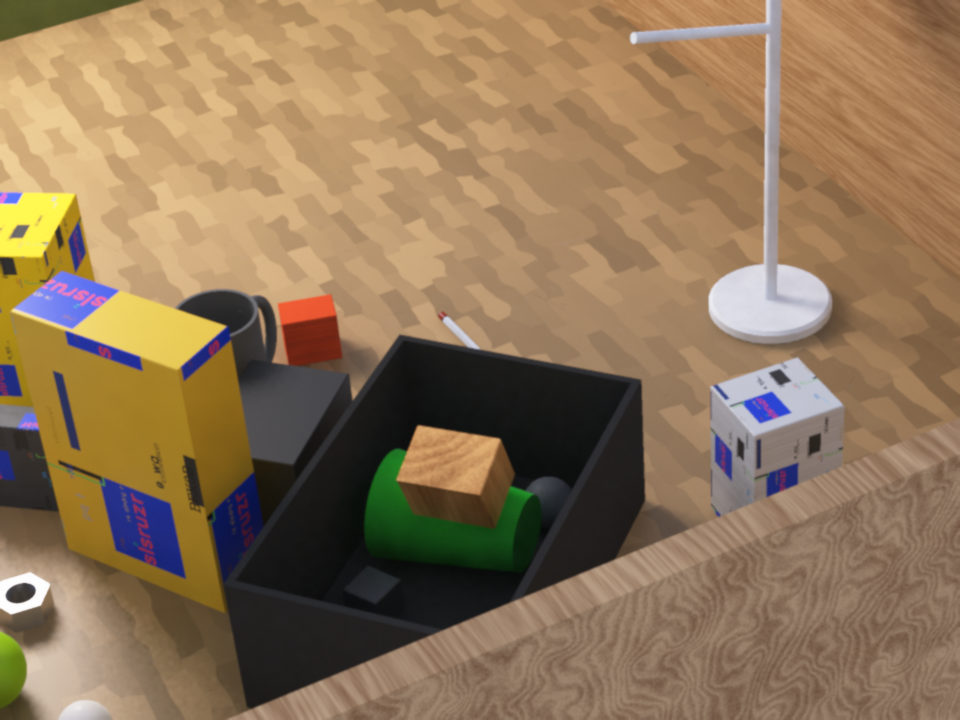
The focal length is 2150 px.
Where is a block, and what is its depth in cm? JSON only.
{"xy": [456, 476], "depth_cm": 154.1}
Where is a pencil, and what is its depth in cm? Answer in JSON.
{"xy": [457, 330], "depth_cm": 187.5}
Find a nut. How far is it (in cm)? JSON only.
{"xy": [28, 610], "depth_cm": 161.0}
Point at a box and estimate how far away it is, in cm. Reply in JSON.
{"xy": [771, 434], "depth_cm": 155.7}
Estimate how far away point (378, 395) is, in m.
1.650
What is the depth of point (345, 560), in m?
1.646
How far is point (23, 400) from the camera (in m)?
1.809
